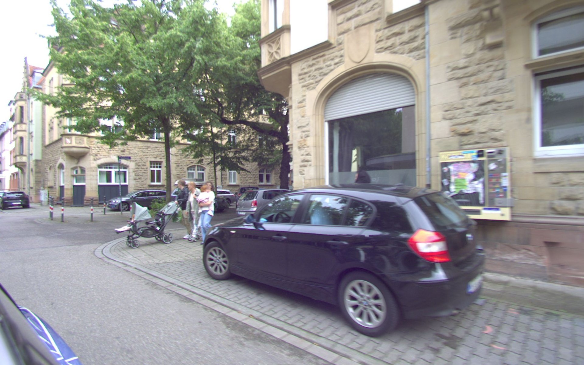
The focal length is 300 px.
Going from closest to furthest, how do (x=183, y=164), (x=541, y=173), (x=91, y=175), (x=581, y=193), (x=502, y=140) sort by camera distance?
(x=581, y=193)
(x=541, y=173)
(x=502, y=140)
(x=91, y=175)
(x=183, y=164)

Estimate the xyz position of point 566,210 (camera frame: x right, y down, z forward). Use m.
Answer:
(3.72, 0.37, 4.04)

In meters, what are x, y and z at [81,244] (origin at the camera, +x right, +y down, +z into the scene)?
(-5.76, 1.70, 8.47)

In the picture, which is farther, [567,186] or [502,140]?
[502,140]

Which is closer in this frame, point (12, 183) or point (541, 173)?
point (541, 173)

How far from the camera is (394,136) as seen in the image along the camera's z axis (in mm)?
11323

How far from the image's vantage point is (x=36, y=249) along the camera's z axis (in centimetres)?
760

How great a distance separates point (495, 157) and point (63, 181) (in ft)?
100

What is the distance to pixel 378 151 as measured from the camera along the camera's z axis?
11.8m

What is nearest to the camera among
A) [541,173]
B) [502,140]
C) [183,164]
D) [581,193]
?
[581,193]

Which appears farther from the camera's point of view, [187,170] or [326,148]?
[187,170]

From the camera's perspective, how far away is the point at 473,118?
474 centimetres

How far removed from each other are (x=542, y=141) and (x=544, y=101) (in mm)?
608

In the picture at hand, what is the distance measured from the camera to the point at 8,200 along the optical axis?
23.7 m

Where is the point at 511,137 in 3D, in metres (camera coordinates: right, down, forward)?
(3.28, -0.63, 4.45)

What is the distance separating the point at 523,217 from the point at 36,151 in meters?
41.7

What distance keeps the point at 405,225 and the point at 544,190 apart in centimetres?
204

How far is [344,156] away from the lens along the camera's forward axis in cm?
737

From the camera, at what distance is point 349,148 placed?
7225mm

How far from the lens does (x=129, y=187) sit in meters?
25.1

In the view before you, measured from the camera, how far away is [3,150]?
178 feet

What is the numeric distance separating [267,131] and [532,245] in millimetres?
17869

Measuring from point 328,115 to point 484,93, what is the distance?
332cm
